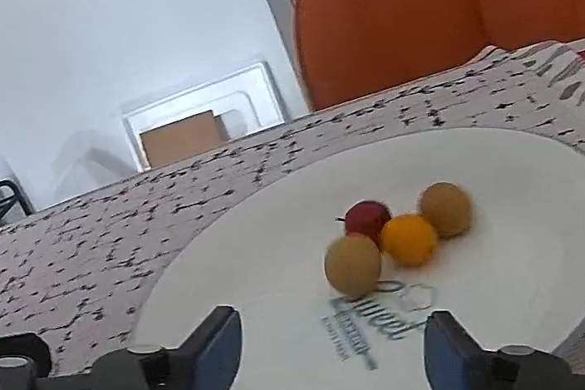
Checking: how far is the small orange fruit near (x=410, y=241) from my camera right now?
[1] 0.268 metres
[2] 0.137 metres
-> [1]
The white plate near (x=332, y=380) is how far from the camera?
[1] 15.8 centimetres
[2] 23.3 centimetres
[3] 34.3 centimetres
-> [2]
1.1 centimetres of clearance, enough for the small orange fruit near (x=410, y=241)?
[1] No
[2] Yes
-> [1]
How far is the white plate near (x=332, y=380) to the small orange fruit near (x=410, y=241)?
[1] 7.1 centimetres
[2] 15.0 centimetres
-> [1]
